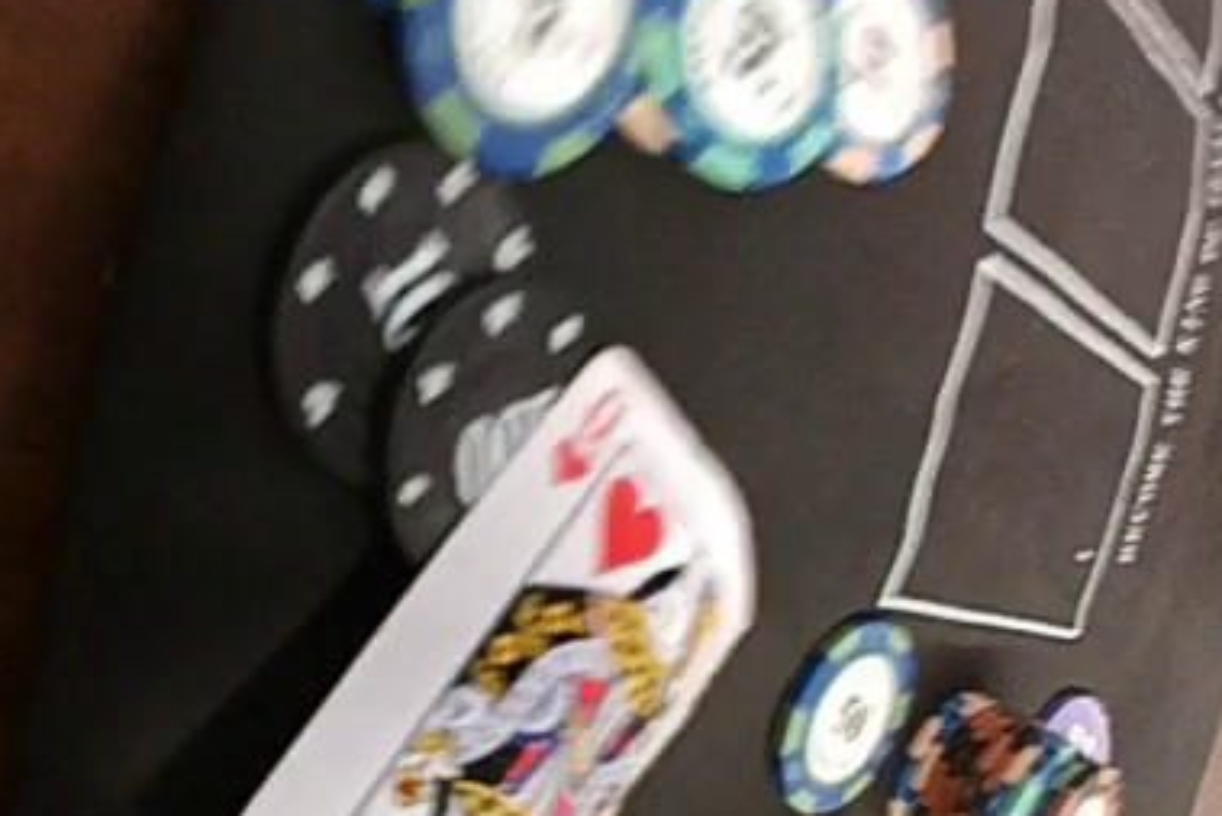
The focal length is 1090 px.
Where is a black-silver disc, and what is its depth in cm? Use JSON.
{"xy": [414, 227], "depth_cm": 11.3}
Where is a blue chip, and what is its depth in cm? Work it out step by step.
Pixel: (843, 714)
Edge pixels: (795, 811), (889, 623)
Size in the image = sqrt((889 - 795)^2 + (811 - 623)^2) = 210 px
True size ≈ 4.0 cm
Distance from the camera = focal length * true size / size in the image = 1090 * 4.0 / 210 = 20.8 cm
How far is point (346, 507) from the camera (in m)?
0.12
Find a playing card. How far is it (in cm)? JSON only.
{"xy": [543, 662], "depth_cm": 13.5}
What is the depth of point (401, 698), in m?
0.12
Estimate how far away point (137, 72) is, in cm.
10.0
